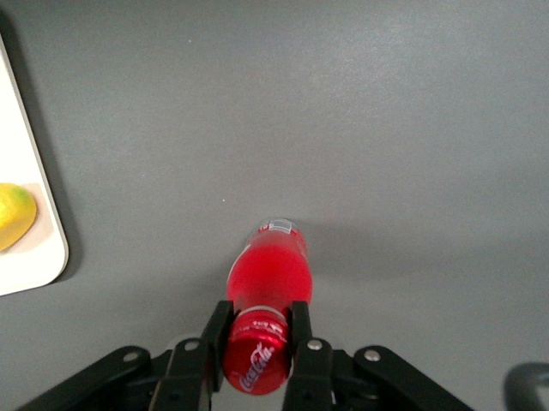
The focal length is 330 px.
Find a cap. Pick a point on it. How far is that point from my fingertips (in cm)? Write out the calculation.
Where the fingertips would meet: pixel (257, 319), depth ~ 15.5 cm
Cap: pixel (258, 355), depth ~ 11.6 cm
Forward = object depth - fingertip depth = 11.6 - 15.5 = -3.9 cm
Right of the fingertips ~ 0.3 cm
Down from the fingertips ~ 0.0 cm
Total distance = sqrt(forward**2 + right**2 + down**2) = sqrt((-3.9)**2 + 0.3**2 + 0.0**2) = 3.9 cm
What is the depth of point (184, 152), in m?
0.293
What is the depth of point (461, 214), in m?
0.294
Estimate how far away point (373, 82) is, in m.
0.284
